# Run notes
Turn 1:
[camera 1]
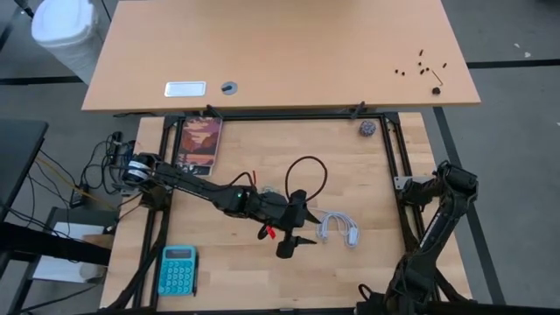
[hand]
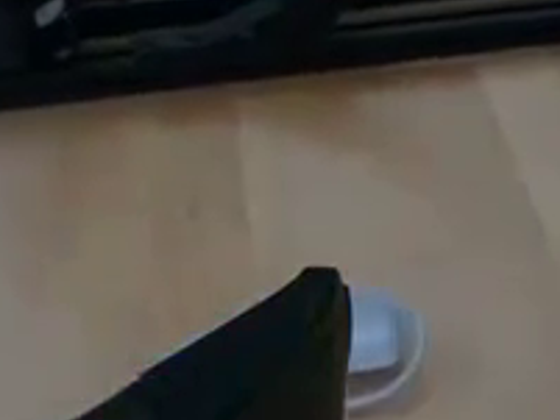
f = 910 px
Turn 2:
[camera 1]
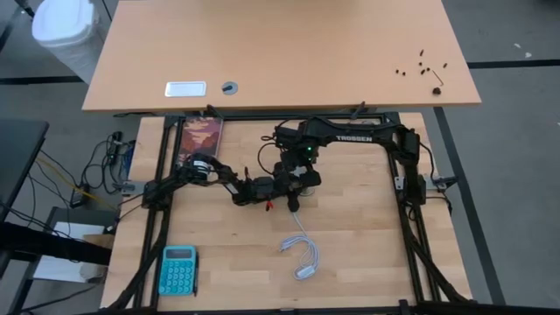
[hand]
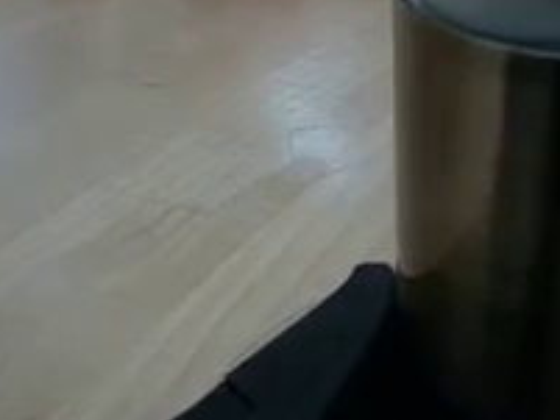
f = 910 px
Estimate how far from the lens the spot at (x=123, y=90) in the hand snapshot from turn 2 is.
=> 10.2 inches or so.
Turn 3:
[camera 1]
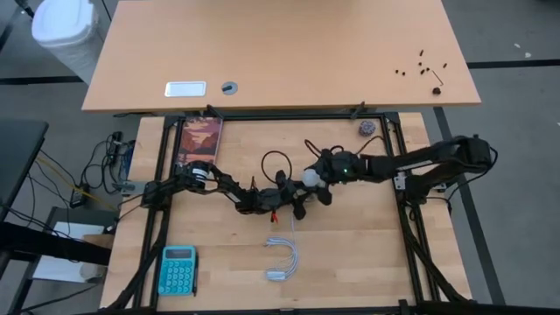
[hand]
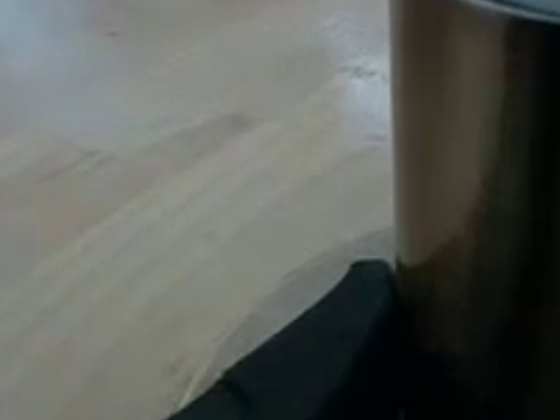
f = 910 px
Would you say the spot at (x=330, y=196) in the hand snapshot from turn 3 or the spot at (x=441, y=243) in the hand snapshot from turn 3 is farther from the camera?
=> Probably the spot at (x=330, y=196) in the hand snapshot from turn 3.
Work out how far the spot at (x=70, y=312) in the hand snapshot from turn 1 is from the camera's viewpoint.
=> Roughly 15.8 inches from the viewpoint.
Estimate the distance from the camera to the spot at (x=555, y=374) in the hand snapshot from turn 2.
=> It's about 3.2 inches away.
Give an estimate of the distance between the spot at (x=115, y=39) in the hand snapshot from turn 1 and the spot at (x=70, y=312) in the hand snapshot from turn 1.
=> Straight line: 6.9 inches.
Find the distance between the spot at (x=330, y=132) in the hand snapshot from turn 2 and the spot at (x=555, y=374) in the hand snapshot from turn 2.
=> Just about 6.0 inches.
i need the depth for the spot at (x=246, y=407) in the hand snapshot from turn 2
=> About 2.9 inches from the camera.
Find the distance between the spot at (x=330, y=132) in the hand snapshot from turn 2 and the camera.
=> It's roughly 9.0 inches from the lens.
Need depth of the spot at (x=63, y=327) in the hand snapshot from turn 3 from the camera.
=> That's 6.5 inches.
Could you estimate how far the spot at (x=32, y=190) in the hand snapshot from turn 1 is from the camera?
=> Roughly 17.9 inches.
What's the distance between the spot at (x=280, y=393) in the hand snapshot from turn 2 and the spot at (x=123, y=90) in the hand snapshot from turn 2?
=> My estimate is 7.7 inches.
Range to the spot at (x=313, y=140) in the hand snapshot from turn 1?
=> Maybe 18.0 inches.
